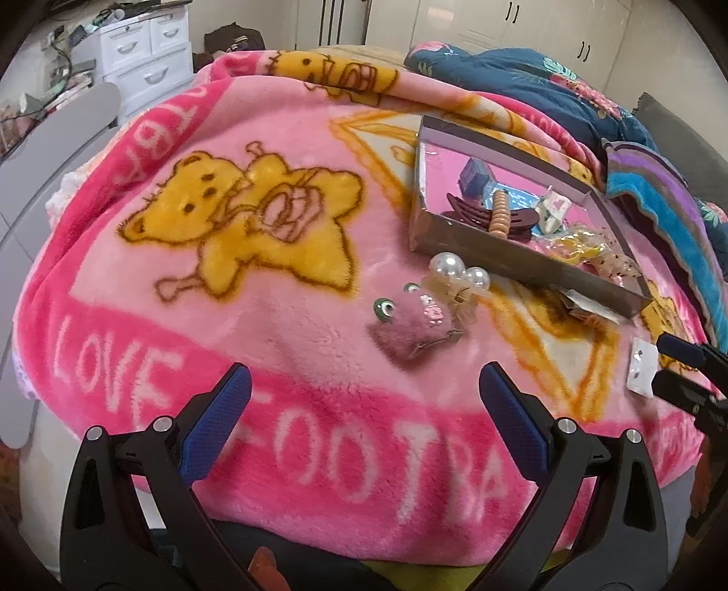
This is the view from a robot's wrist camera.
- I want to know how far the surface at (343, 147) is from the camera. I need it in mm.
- About 287 mm.
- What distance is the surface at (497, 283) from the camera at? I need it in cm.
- About 21.0 cm.
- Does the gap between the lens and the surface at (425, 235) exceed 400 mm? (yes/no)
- No.
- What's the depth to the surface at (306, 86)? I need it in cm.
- About 33.5 cm.
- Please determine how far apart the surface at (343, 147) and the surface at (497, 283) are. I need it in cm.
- About 21.8 cm.
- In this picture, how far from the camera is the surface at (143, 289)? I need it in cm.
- About 14.6 cm.
